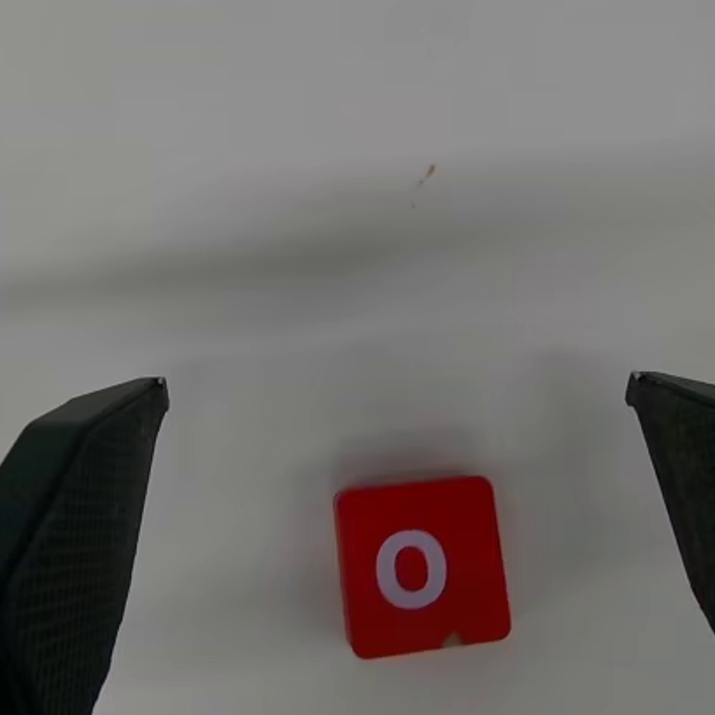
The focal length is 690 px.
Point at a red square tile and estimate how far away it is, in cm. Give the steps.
Position in the image: (423, 580)
Endpoints: (409, 482), (432, 649)
Span in the image = √((432 - 409)² + (649 - 482)²) = 169 px
Physical span ≈ 2.9 cm
Depth = focal length × physical span / span in the image = 690 × 2.9 / 169 = 11.8 cm
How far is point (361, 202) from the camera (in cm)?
16.3
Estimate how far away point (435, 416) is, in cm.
15.2
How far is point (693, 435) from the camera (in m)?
0.09
